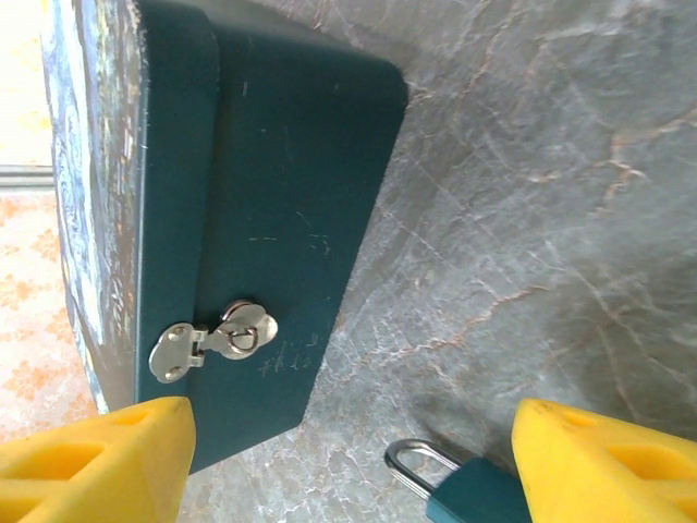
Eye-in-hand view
1. distance the padlock seen at (x=471, y=496) and the point at (x=472, y=426)
I need it in centimetres.
around 1.9 cm
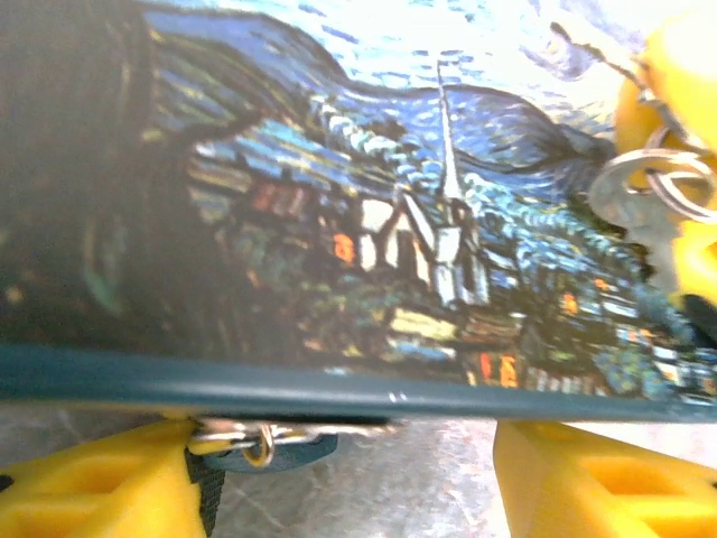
2. distance the point at (x=505, y=476) and the point at (x=690, y=114)
I need it in centimetres.
around 7.0 cm
